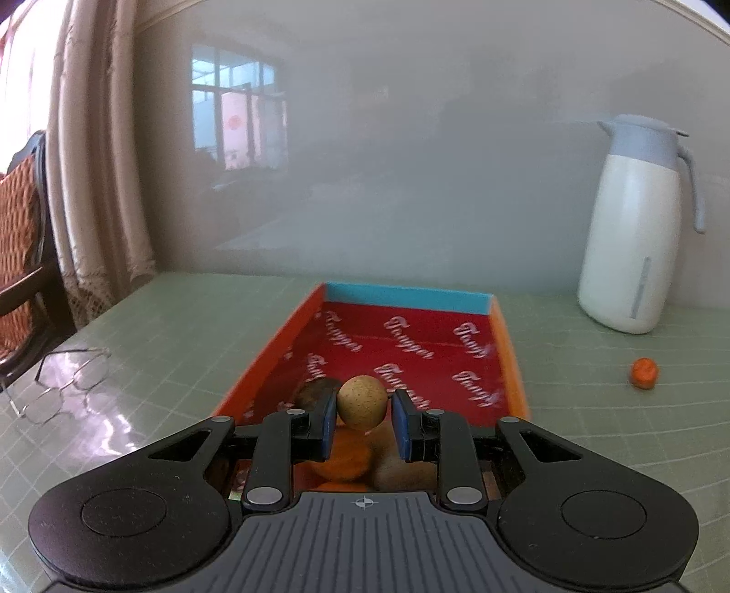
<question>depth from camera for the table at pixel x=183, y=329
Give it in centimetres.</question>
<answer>36.6 centimeters.</answer>
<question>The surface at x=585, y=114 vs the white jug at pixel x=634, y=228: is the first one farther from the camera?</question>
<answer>Yes.</answer>
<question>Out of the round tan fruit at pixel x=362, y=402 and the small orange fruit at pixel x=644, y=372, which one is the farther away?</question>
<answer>The small orange fruit.</answer>
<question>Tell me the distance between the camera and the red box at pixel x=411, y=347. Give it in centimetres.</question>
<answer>32.6 centimeters.</answer>
